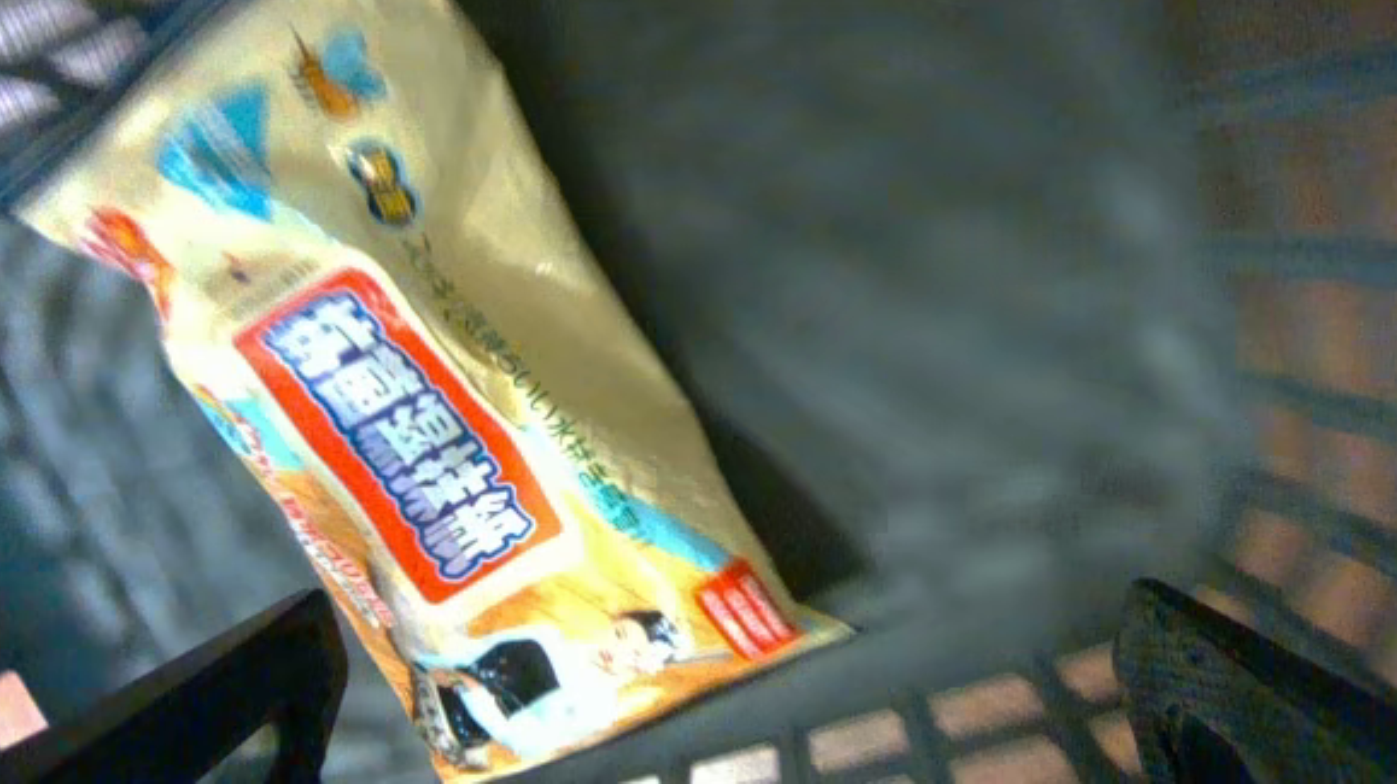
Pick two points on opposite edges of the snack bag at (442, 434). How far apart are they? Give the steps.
True span ≈ 19.7 cm
Edge pixels: (194, 35), (625, 728)
Apparent span = √((625 − 194)² + (728 − 35)²) = 816 px
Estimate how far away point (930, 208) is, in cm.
20.9
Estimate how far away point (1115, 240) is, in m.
0.21
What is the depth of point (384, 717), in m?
0.25
